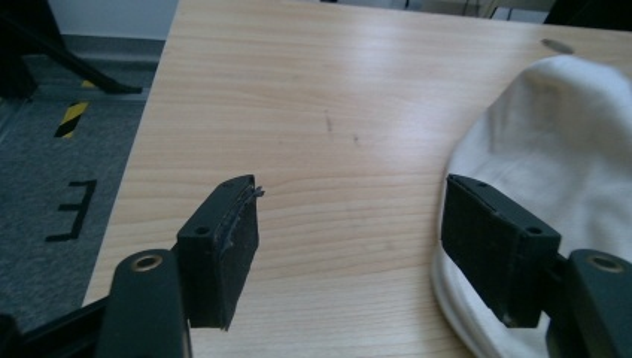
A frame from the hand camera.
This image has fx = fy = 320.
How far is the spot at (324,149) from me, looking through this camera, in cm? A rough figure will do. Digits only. 26
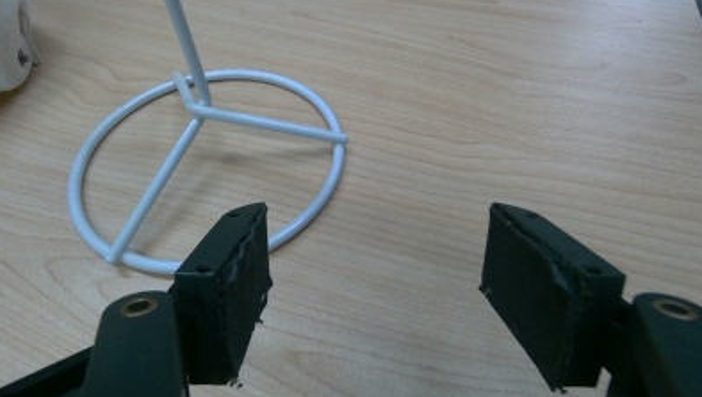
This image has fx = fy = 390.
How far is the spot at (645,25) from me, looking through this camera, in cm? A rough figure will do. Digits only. 27
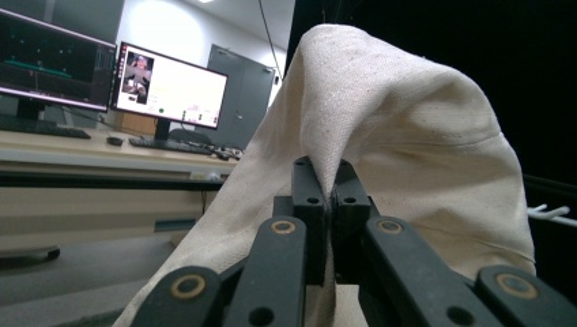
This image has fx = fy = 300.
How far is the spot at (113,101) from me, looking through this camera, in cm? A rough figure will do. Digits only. 157
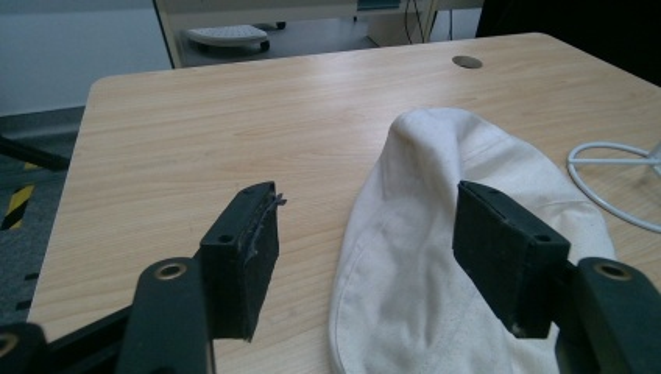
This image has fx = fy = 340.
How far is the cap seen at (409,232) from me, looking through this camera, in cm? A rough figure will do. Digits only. 23
